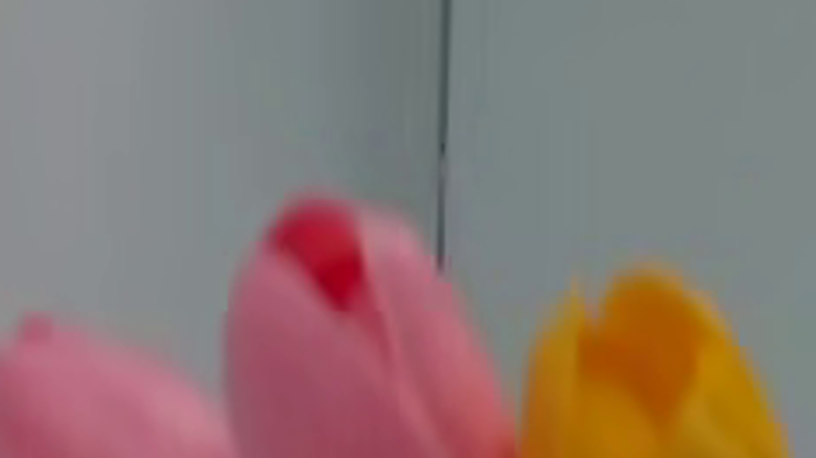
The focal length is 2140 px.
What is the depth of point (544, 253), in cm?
105.6
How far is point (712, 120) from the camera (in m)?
1.014
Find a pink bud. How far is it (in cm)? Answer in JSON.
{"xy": [372, 424], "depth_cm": 24.4}
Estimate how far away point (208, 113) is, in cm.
85.0
